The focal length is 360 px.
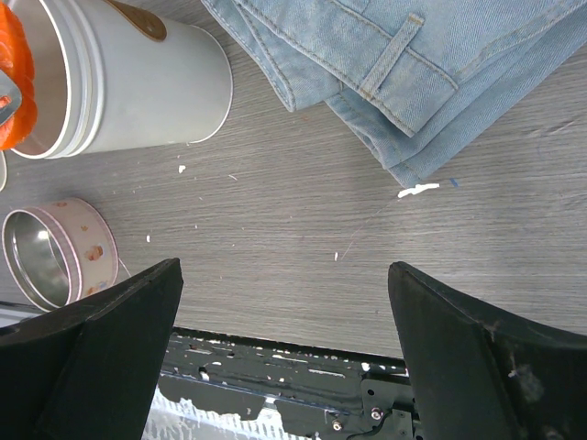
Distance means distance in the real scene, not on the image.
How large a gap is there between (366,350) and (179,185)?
0.825 feet

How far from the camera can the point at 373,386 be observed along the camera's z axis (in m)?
0.333

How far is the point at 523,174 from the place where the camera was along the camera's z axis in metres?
0.241

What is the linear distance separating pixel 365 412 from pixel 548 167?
0.866ft

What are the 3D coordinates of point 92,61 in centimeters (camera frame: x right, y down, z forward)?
(-11.3, -9.3, 20.4)

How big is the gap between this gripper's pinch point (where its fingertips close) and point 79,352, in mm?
84

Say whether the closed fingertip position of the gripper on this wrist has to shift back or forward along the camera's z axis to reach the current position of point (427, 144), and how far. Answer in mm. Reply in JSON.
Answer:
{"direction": "forward", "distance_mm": 94}

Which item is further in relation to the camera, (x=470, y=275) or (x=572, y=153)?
(x=470, y=275)

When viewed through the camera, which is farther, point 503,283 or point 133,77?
point 503,283

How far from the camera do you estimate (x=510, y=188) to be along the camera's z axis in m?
0.246

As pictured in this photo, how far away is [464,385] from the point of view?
0.278 feet

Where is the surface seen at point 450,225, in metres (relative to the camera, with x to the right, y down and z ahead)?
(0.122, 0.001, 0.271)

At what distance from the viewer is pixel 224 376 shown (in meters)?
0.430

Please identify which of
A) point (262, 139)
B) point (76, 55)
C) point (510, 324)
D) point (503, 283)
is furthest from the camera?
point (262, 139)

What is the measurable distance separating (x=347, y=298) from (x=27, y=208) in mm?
381

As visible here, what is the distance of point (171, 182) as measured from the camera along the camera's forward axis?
1.271ft

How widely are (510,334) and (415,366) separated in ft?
0.172

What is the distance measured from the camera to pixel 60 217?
42.1cm

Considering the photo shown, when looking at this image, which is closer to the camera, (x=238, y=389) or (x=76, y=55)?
(x=76, y=55)

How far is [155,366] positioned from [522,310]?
0.853ft

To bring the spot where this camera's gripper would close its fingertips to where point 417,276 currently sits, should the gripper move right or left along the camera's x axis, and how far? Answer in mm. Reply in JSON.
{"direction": "right", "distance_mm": 45}

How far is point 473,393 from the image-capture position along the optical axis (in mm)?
81

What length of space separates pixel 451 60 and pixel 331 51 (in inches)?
3.12

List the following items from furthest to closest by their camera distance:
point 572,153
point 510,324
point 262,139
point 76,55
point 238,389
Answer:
point 238,389 > point 262,139 > point 572,153 > point 76,55 > point 510,324

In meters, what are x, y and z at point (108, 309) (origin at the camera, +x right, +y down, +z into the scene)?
(-0.046, 0.022, 0.091)

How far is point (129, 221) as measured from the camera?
1.428 feet

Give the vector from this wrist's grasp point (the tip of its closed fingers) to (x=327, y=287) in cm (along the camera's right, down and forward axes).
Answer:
(3.8, 4.1, 18.4)
